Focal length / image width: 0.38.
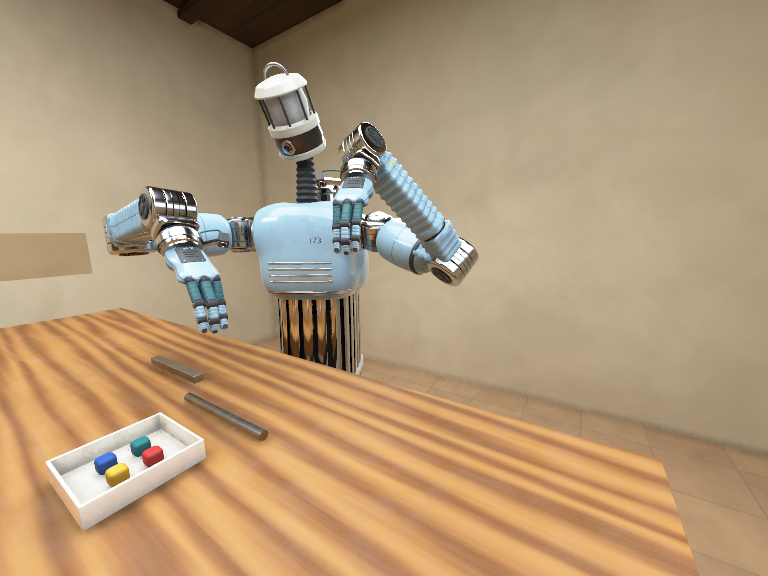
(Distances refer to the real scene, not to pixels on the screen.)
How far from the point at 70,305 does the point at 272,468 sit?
246.5 centimetres

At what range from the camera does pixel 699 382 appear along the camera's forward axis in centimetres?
159.1

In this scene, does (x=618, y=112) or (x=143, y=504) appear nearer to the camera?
(x=143, y=504)

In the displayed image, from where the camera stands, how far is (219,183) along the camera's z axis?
9.053 ft

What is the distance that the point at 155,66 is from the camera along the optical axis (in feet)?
7.535

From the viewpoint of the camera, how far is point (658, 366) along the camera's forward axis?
167.0 centimetres

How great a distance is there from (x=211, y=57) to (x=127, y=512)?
3.355 meters

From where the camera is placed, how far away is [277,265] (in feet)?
2.938

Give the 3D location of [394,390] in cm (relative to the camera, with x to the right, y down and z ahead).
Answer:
(2.0, 20.0, 60.9)

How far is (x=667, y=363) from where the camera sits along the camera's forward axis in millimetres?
1648

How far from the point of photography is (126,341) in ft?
3.036

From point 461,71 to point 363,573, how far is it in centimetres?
239.4

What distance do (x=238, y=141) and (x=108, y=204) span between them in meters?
1.204

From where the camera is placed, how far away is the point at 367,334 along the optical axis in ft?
8.884

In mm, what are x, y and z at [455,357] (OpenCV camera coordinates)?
(525, 510, 2296)

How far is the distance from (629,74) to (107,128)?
3120 millimetres

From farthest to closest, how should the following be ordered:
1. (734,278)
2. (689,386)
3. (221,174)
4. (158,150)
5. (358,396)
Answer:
(221,174), (158,150), (689,386), (734,278), (358,396)

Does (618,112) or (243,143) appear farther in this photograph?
(243,143)

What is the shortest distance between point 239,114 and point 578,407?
354.6 cm

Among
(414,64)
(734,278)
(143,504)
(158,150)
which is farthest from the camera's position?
(158,150)

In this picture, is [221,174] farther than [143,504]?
Yes

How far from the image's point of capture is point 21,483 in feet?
1.291

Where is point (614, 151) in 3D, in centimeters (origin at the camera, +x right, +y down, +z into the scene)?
(120.1, -71.1, 163.0)
